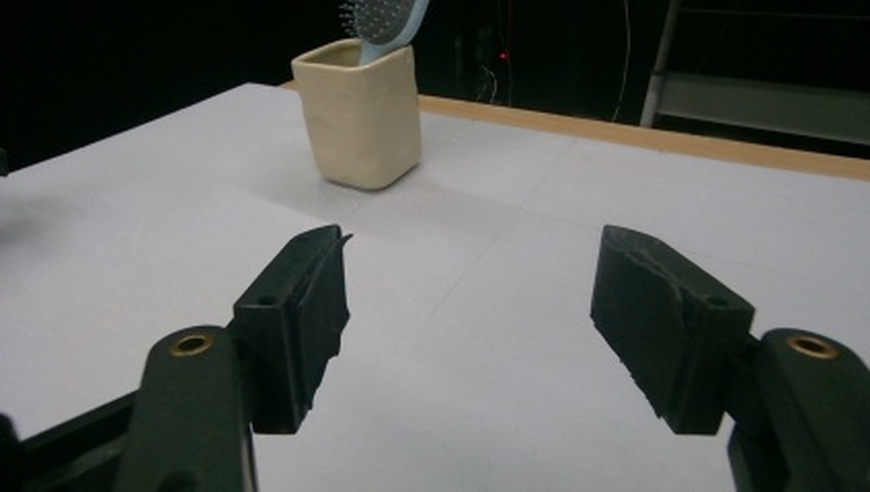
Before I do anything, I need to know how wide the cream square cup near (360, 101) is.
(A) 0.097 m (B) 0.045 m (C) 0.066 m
(A) 0.097 m
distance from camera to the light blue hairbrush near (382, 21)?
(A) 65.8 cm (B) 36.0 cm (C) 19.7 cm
(B) 36.0 cm
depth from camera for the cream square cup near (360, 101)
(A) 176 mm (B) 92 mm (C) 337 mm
(C) 337 mm
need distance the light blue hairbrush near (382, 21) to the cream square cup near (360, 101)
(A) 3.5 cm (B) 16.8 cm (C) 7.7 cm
(C) 7.7 cm
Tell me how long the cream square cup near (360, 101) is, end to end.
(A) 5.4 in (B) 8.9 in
(A) 5.4 in
